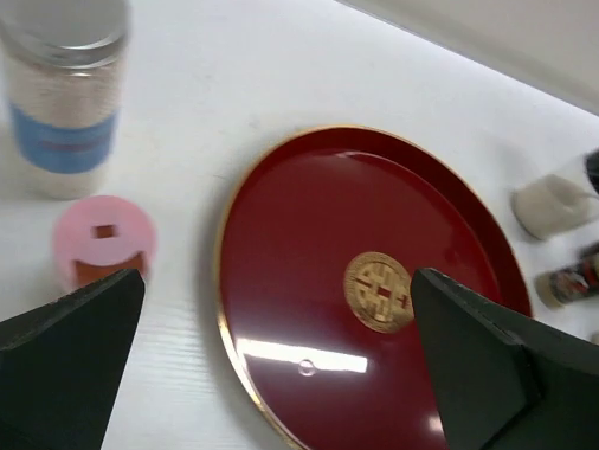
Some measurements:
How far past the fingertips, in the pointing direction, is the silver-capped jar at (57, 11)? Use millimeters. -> 120
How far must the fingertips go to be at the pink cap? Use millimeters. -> 106
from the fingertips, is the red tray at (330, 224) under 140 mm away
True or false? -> false
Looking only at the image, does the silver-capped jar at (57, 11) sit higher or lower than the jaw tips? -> higher
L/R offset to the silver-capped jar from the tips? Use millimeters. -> 98 to the left
